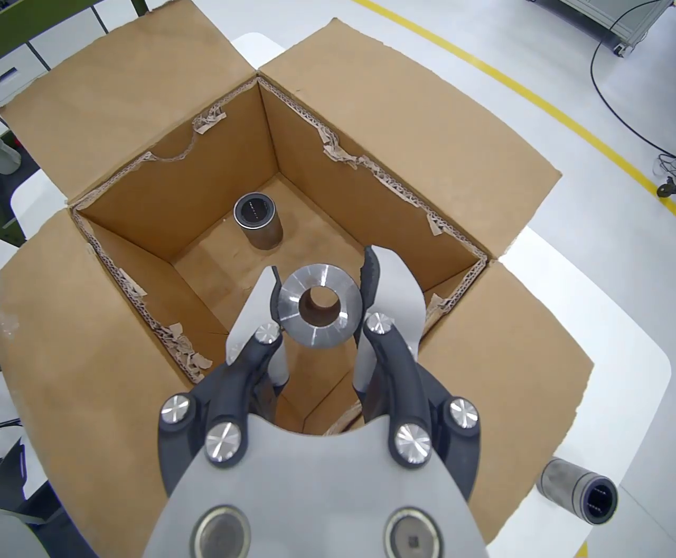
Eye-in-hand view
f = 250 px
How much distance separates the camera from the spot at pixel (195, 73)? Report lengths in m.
roughly 0.244 m
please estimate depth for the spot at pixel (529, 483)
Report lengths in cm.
roughly 15.6 cm
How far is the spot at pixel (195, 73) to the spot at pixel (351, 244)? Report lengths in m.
roughly 0.265 m
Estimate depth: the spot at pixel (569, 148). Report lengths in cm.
roughly 126.5 cm
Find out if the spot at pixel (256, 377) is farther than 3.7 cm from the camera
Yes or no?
yes
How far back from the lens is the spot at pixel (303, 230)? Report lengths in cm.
roughly 37.4 cm
